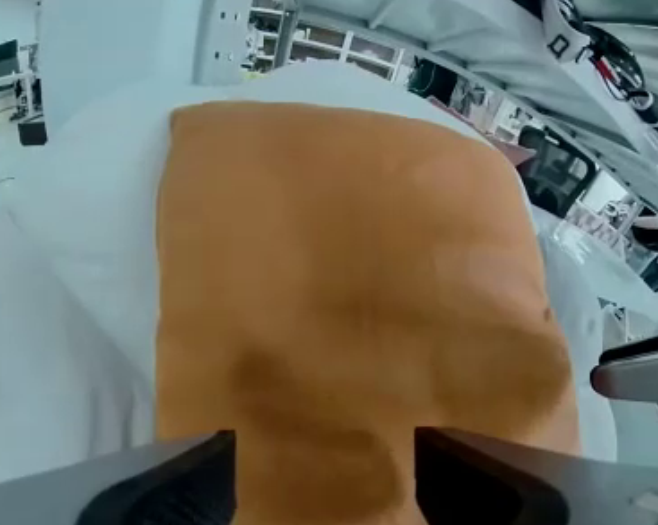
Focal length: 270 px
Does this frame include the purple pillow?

no

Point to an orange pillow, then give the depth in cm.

(354, 280), 16.2cm

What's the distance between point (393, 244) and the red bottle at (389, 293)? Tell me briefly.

The camera can't see the red bottle from here.

